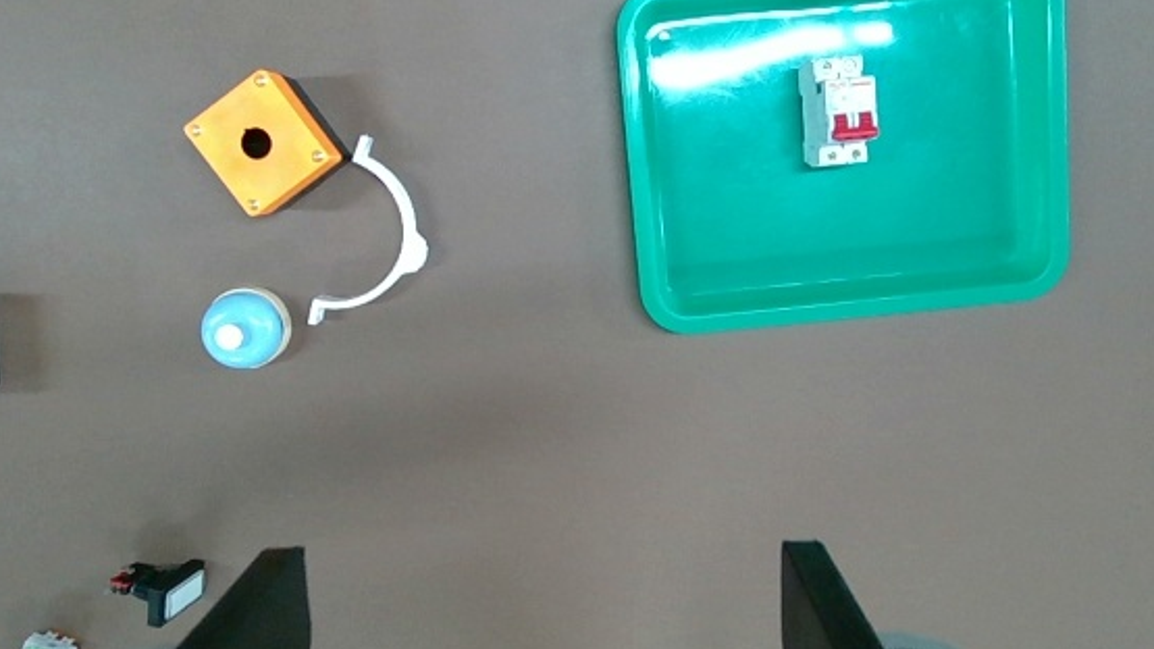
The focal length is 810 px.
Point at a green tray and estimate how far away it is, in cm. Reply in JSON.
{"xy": [751, 240], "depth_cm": 63.7}
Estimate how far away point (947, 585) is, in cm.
67.8
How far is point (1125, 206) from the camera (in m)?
0.64
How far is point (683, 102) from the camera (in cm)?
62.2
